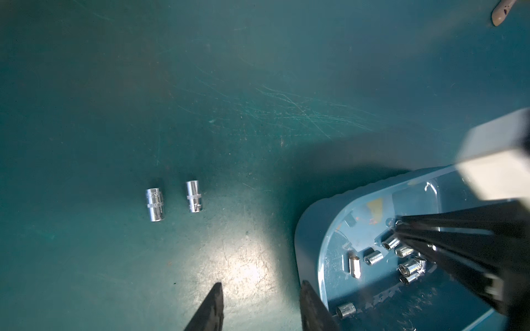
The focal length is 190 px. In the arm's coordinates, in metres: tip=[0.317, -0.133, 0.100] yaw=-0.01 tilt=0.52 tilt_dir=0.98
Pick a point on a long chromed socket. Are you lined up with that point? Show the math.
Long chromed socket: pixel (153, 194)
Going straight down, the gripper lands at: (236, 225)
Offset right in the image ≈ -0.066 m
Offset up in the image ≈ 0.031 m
Image right, in the arm's axes = (cos(yaw), sin(yaw)) = (cos(-0.01), sin(-0.01)) = (1.000, -0.010)
Image up, in the arm's axes = (-sin(yaw), cos(yaw)) = (0.010, 1.000)
Move = offset right × image right + offset up × image up = -0.066 × (1.000, -0.010) + 0.031 × (0.010, 1.000) = (-0.066, 0.032) m
Goal = tip + move = (0.317, -0.133) + (-0.066, 0.032) = (0.251, -0.101) m
Length of the move = √((-0.066)² + 0.032²) = 0.073 m
Lined up (within 0.02 m)? 0.073 ≥ 0.02, so no
